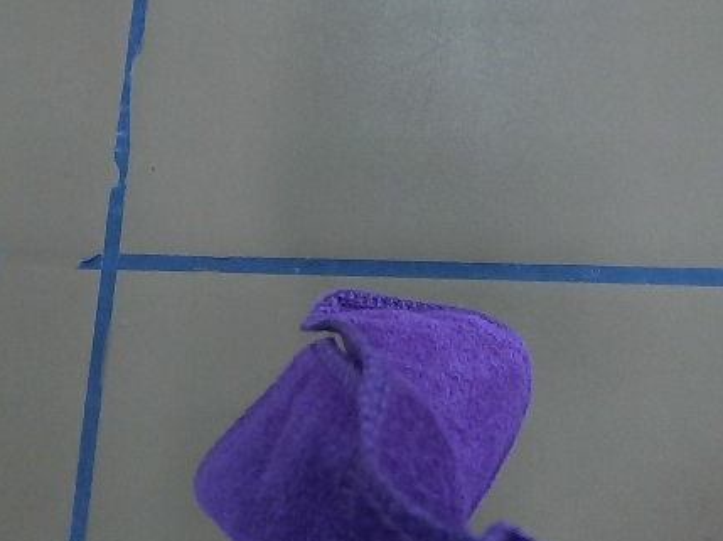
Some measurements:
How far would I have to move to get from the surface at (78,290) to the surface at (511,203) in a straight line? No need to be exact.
Roughly 26 centimetres

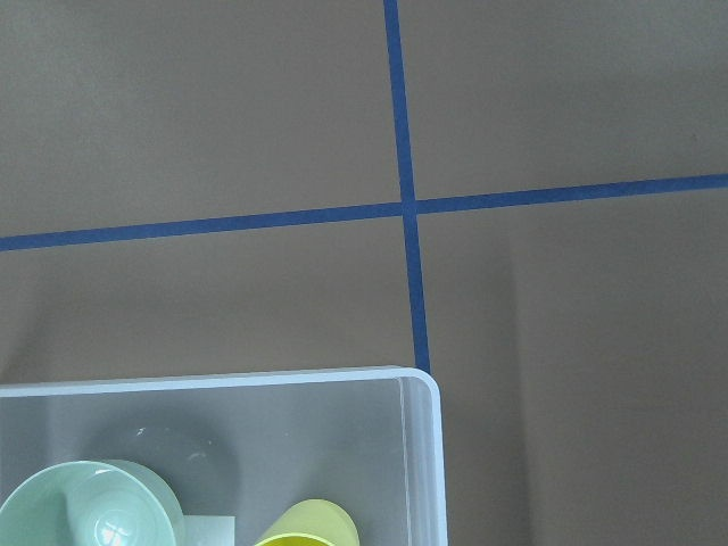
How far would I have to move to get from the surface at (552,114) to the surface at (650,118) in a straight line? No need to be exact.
Roughly 7 centimetres

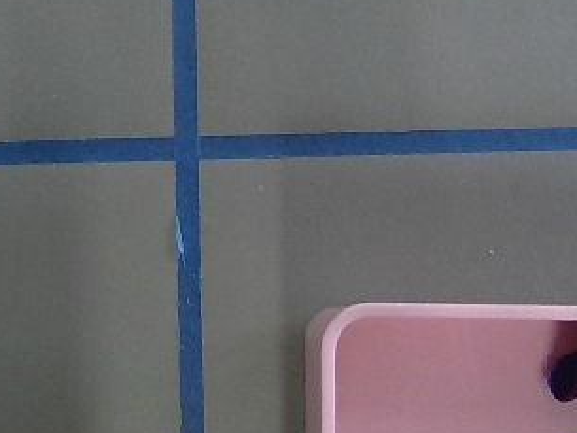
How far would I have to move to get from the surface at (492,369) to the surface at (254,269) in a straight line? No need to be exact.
Roughly 10 centimetres

